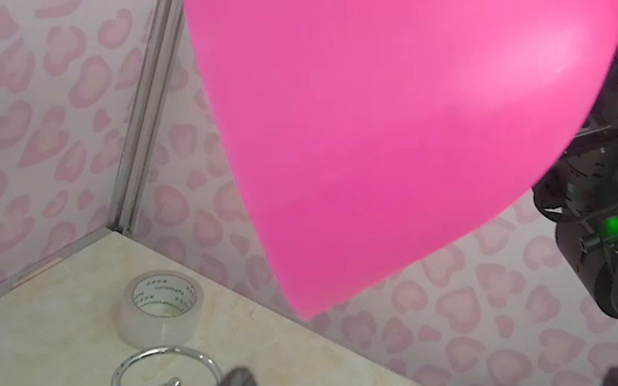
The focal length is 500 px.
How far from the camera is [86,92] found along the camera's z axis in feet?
2.536

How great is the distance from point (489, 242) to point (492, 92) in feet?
2.344

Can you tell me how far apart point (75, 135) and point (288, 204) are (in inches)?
30.23

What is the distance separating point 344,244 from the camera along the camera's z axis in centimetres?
10.5

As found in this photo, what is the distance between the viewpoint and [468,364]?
32.73 inches

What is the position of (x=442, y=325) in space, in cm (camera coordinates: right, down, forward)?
(22.4, 20.1, 83.0)

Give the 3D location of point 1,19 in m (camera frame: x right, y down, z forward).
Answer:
(-0.323, -0.183, 0.613)

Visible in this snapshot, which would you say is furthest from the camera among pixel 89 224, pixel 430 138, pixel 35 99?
pixel 89 224

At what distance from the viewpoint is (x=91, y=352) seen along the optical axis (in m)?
0.720

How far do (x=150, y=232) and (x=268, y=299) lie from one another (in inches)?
9.20

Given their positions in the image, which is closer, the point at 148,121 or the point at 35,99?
the point at 35,99

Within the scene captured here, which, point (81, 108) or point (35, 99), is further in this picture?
point (81, 108)

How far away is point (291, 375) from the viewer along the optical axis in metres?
0.759

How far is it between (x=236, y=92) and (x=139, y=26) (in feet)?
2.529

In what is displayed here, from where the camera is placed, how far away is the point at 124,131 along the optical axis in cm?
88.5

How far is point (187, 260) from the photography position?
97.1 centimetres

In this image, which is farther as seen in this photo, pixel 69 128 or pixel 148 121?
pixel 148 121

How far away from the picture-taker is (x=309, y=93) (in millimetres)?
96

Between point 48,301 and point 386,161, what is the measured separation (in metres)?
0.765

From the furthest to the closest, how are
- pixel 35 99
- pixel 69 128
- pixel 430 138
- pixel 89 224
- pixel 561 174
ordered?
1. pixel 89 224
2. pixel 69 128
3. pixel 35 99
4. pixel 561 174
5. pixel 430 138

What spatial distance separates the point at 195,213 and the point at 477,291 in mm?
490

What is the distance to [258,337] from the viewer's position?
80.4 cm

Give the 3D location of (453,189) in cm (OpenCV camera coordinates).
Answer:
(3.1, -0.1, 10.4)
